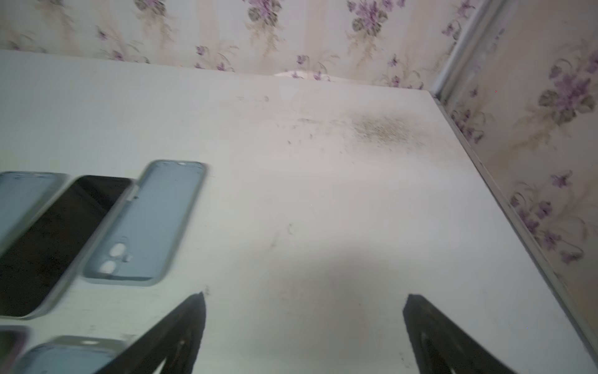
(1) What's the distance from my viewpoint to the phone at (61, 239)?
(A) 8.5 in (B) 18.3 in (C) 39.4 in (D) 3.9 in
Solution: (A) 8.5 in
(2) Distance between the phone at (61, 239) and pixel (552, 217) please
(A) 11.4 in (B) 24.0 in
Solution: (B) 24.0 in
(3) Looking at this photo, what's the depth of pixel (278, 184)?
(A) 10.9 in (B) 5.1 in (C) 23.3 in
Solution: (A) 10.9 in
